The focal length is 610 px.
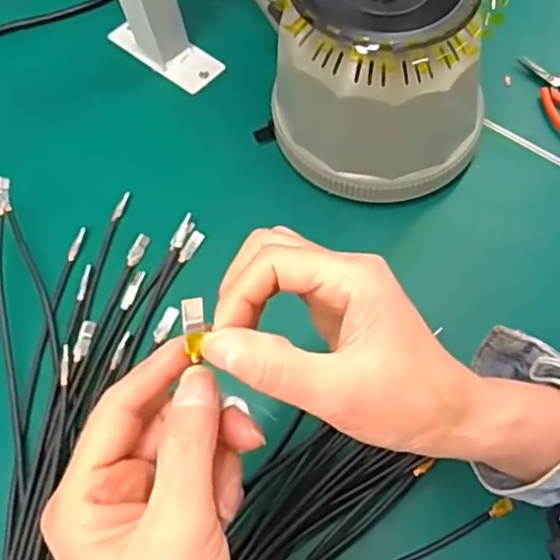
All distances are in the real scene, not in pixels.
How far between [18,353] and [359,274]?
10.88 inches

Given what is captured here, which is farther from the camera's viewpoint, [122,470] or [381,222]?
[381,222]

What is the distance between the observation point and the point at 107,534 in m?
0.23

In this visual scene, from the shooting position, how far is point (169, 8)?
479 mm

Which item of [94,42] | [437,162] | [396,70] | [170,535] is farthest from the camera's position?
[94,42]

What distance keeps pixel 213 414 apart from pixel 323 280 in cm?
6.3

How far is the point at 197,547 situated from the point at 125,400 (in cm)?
5.7

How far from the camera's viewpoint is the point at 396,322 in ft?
0.78

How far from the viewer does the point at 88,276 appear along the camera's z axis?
1.484ft

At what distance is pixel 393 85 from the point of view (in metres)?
0.36

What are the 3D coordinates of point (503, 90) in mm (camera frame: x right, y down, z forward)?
(194, -165, 489)

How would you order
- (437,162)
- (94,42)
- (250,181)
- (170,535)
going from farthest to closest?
(94,42) → (250,181) → (437,162) → (170,535)

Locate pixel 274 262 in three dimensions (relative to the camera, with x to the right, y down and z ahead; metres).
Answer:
(0.000, -0.008, 0.243)

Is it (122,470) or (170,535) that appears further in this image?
(122,470)

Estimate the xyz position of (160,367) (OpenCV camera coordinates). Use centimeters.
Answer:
(-4.1, 3.1, 24.8)

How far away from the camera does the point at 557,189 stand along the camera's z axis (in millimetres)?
440

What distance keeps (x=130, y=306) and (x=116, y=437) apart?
0.671 ft

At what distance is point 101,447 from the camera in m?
0.24

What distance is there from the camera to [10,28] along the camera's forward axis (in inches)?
22.14

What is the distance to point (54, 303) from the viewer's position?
0.45m

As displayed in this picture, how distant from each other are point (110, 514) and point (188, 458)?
0.03m

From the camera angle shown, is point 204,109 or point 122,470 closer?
point 122,470

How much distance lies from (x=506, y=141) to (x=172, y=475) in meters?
0.36
